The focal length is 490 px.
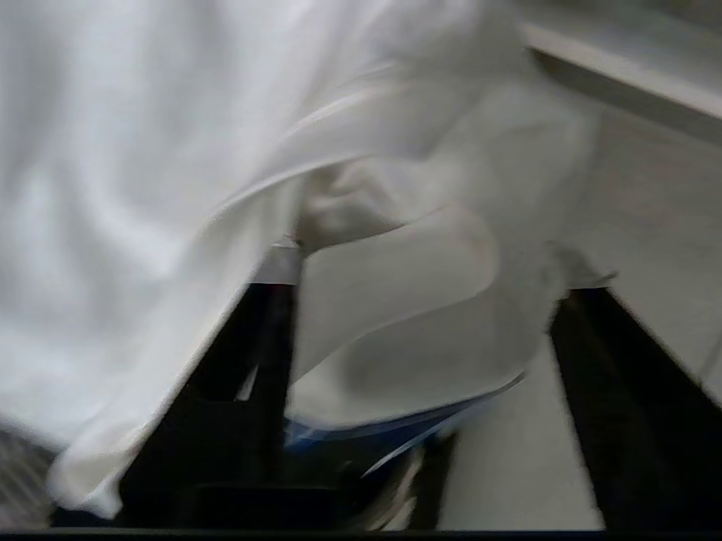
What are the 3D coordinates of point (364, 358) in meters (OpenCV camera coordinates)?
(0.001, 0.022, 0.122)

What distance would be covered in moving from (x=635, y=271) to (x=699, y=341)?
9.4 centimetres

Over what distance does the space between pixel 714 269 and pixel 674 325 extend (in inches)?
2.62

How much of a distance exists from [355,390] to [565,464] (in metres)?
0.49

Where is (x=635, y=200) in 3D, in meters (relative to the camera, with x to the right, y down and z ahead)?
(0.277, -0.071, 0.480)

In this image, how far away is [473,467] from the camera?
0.55 metres

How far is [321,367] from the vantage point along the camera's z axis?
122mm

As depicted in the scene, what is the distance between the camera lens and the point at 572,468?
0.52 meters

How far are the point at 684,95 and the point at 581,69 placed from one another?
0.10 meters

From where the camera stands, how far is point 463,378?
0.13 metres

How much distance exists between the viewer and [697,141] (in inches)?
17.94

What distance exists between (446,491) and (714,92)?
0.47m

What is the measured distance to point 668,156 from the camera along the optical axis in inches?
18.33

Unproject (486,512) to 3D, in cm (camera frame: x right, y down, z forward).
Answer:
(14.3, 27.4, 54.6)

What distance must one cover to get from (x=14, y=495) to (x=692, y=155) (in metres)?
0.61

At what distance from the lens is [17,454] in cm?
32.7

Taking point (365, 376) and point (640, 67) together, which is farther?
point (640, 67)

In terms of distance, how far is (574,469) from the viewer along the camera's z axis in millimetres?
521

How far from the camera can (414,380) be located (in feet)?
0.41
